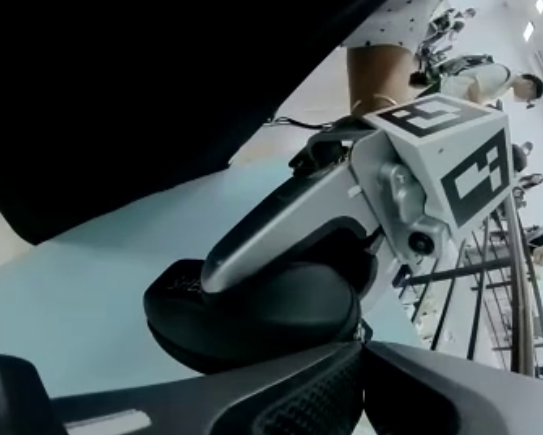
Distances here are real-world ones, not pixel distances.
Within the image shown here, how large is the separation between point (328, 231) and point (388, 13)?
0.230 meters

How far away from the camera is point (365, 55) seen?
22.1cm

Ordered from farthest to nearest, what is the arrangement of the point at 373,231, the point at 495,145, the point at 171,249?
the point at 171,249, the point at 373,231, the point at 495,145

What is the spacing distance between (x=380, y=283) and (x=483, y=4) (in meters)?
8.028

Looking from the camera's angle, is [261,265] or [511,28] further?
[511,28]

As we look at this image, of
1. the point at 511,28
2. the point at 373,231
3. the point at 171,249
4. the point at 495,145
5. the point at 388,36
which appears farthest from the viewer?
the point at 511,28

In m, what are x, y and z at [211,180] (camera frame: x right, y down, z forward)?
(-0.093, -0.055, 0.394)

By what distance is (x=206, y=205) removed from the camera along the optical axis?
37.9 centimetres

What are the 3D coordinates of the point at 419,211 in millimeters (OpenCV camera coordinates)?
(88, -4, 130)

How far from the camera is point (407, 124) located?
0.116 metres

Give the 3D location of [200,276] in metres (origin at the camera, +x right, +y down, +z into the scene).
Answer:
(-0.042, 0.033, 0.146)

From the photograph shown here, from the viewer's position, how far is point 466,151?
9.9cm

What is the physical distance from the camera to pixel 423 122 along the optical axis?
11.2 centimetres

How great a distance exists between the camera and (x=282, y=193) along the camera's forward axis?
0.138m

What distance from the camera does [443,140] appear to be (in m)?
0.095

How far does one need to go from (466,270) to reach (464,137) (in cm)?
151.4

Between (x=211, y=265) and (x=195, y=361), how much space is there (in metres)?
0.046

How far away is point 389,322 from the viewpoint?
20.04 inches

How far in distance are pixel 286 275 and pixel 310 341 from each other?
3.5cm

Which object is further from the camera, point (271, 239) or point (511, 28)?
point (511, 28)

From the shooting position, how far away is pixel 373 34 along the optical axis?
205mm

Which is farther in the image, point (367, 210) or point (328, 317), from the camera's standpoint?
point (367, 210)

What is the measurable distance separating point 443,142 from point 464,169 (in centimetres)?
2.6
